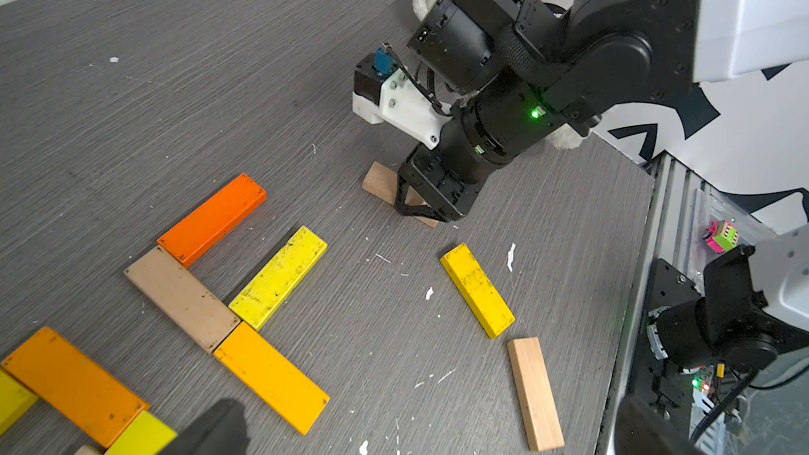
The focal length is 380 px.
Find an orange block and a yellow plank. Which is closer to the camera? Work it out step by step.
Orange block: at (54, 370), depth ≈ 25.5 cm
Yellow plank: at (480, 294), depth ≈ 38.9 cm
Comparison: 25.5 < 38.9
Answer: orange block
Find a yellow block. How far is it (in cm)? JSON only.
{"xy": [256, 303], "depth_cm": 31.6}
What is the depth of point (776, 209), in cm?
61.5
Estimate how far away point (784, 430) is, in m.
0.449
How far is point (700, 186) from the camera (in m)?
0.630
